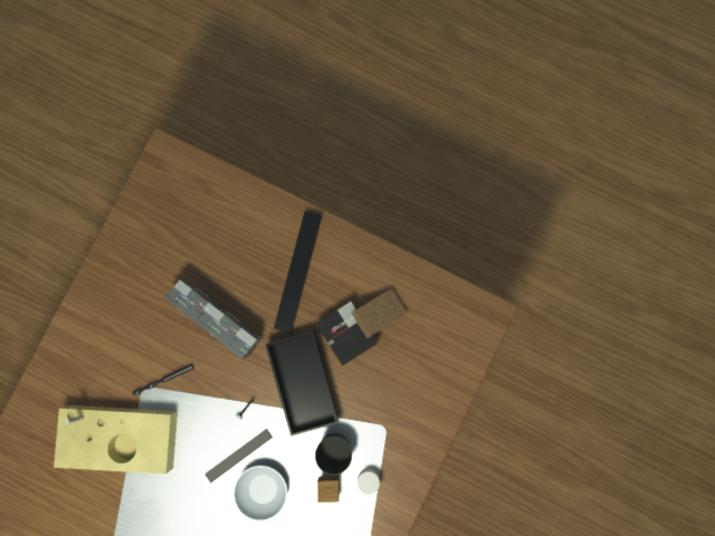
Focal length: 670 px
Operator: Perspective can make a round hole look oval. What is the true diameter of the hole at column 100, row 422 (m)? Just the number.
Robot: 0.014
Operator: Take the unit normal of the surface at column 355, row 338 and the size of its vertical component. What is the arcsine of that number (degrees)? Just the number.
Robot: 90
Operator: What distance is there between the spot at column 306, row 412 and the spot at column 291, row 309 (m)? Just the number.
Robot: 0.185
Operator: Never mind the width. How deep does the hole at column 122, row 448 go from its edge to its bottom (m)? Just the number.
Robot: 0.035
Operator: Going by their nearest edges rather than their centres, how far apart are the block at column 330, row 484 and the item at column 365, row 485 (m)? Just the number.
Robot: 0.031
